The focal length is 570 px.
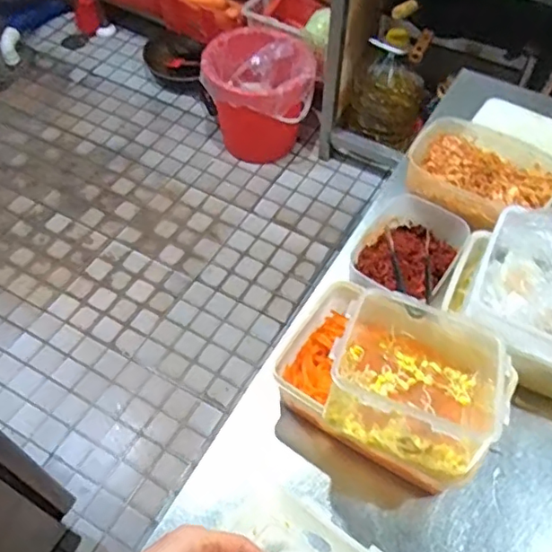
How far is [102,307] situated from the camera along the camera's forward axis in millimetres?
1600

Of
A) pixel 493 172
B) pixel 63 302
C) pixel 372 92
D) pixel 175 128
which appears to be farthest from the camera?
pixel 175 128

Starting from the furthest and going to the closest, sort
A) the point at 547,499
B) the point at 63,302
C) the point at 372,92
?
the point at 372,92 → the point at 63,302 → the point at 547,499

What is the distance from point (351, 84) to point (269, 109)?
26.7 cm

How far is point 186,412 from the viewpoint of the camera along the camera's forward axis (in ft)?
4.732

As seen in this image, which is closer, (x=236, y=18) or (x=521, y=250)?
(x=521, y=250)

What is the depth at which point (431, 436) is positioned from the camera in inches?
20.95

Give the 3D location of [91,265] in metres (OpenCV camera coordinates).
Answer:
(-0.537, -0.030, 1.670)

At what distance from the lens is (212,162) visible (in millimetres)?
1894

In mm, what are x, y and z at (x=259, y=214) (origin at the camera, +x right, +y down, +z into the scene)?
(-50, -190, 1776)

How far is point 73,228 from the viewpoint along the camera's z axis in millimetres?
1767

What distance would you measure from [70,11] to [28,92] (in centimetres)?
47.0

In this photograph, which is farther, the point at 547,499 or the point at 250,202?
the point at 250,202

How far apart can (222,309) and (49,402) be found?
0.510 metres

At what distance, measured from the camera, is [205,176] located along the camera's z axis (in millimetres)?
1878

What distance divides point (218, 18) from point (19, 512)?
5.101ft

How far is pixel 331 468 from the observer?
0.590 m

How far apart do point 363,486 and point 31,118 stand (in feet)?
6.328

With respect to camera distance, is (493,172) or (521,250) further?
(493,172)

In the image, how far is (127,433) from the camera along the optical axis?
1.388 meters

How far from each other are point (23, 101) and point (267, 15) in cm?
91.1

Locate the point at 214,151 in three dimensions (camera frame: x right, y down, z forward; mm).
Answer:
(-206, -420, 1957)

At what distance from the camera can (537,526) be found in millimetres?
556
